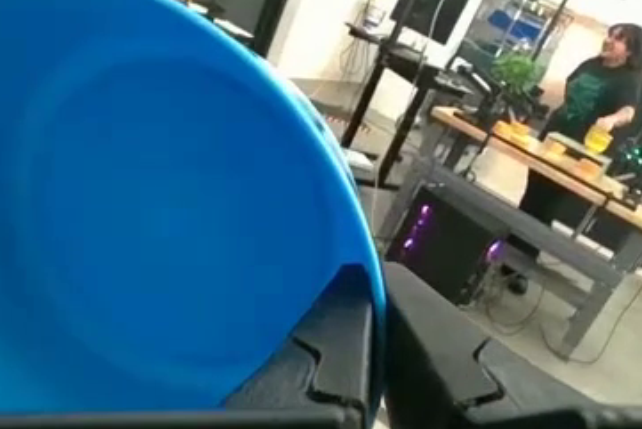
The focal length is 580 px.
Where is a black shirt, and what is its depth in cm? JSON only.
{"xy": [601, 89], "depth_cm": 341.1}
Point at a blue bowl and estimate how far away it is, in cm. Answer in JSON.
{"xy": [80, 228], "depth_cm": 15.2}
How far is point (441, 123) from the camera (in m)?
3.578
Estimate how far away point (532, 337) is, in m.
3.198
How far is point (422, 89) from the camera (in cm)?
383.7
